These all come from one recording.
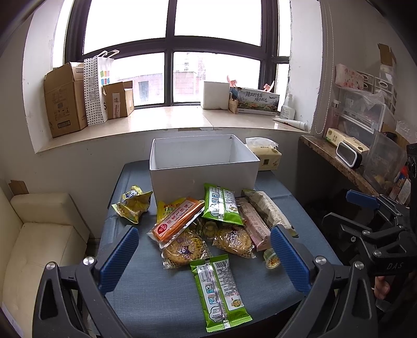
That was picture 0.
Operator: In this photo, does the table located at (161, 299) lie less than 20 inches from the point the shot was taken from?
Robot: Yes.
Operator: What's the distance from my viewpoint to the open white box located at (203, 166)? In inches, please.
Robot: About 15.0 inches.
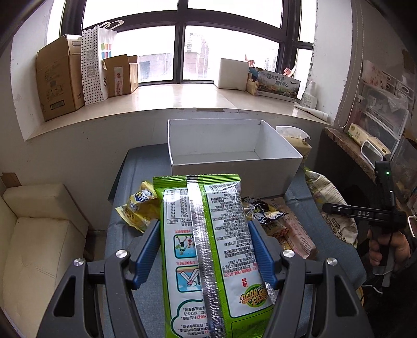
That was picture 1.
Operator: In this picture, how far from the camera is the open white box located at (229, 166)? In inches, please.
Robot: About 11.1 inches.
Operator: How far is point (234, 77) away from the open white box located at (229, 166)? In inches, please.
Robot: About 27.6 inches.
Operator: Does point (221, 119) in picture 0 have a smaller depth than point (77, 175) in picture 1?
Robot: No.
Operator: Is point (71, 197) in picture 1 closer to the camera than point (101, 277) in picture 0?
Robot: No.
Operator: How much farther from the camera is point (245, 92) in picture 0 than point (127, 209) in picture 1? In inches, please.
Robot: 21.0 inches.
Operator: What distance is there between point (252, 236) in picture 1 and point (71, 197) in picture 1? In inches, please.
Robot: About 33.3 inches.
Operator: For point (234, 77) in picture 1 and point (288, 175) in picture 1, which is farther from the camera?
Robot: Point (234, 77) in picture 1.
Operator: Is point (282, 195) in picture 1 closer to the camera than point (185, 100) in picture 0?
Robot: Yes.
